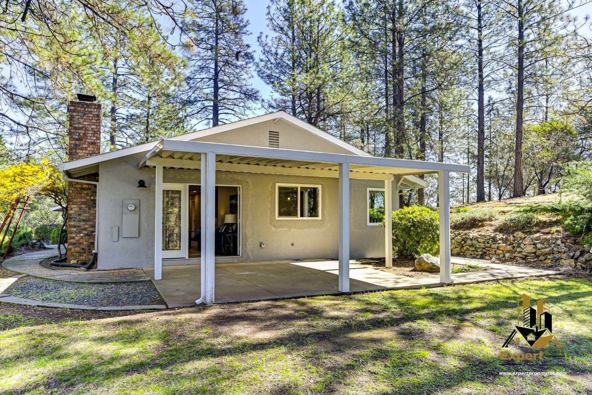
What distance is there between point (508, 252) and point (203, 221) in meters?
8.57

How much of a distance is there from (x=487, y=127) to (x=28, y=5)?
22799 mm

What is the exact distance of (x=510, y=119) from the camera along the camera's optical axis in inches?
753

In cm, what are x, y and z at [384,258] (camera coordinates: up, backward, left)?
(-181, -1078, -264)

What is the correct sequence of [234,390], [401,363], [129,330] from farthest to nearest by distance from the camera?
[129,330], [401,363], [234,390]

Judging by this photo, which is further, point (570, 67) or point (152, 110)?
point (152, 110)

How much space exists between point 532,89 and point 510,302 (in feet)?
53.1

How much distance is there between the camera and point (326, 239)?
10.8m

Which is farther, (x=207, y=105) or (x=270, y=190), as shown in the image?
(x=207, y=105)

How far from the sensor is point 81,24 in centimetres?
691

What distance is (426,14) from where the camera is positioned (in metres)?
13.8

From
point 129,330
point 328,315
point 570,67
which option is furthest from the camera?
point 570,67

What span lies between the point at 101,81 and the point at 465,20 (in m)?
15.1

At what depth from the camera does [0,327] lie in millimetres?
4102

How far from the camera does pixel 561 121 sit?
711 inches

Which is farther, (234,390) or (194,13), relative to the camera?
(194,13)

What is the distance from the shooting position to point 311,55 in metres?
15.4

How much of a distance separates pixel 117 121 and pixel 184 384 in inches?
659

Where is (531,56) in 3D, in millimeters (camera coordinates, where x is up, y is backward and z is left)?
(5754, -14773, -9628)

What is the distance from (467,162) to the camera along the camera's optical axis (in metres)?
28.6

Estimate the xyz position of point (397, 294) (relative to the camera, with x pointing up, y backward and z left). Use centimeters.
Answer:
(-162, -608, -170)

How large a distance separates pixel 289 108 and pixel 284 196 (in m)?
7.09

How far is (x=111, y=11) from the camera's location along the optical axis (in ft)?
19.4
